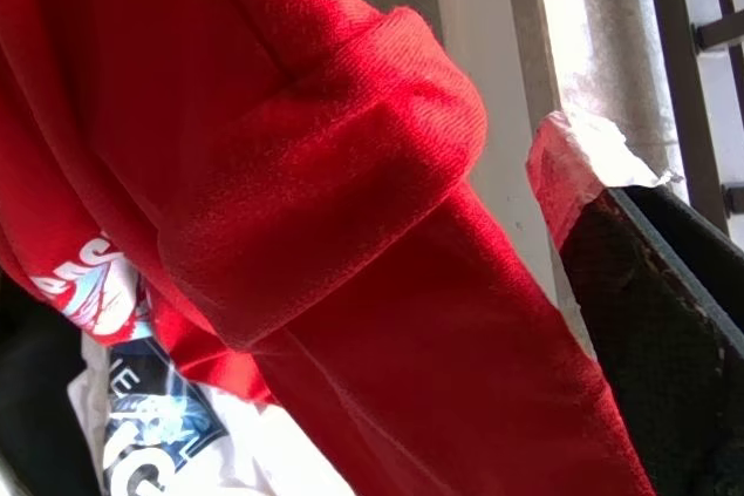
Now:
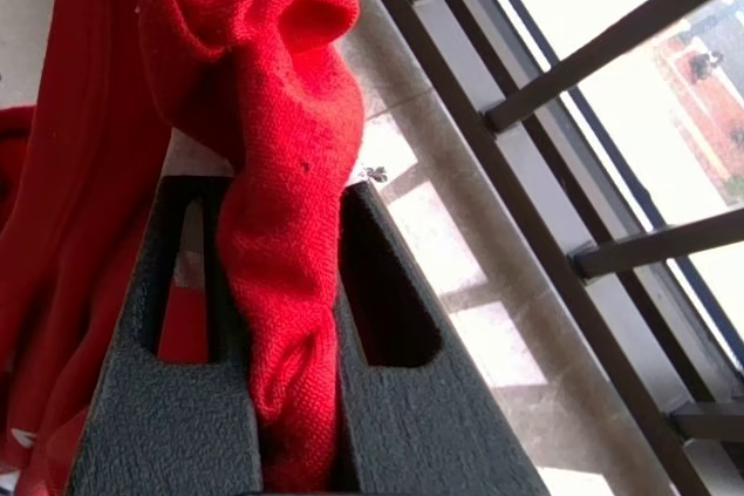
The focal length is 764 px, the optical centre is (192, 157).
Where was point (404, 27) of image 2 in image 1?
[675, 76]
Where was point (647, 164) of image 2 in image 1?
out of view
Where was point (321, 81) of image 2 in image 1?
moved
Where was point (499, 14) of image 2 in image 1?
out of view
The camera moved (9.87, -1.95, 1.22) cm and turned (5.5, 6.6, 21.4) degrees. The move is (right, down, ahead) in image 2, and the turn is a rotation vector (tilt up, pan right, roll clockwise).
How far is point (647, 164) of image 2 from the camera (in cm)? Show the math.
Same point in image 1: out of view, so can't triangulate
Estimated depth ≈ 61.3 cm
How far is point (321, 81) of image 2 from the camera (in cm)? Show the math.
Same point in image 1: it moved, so can't triangulate
Estimated depth ≈ 9.7 cm
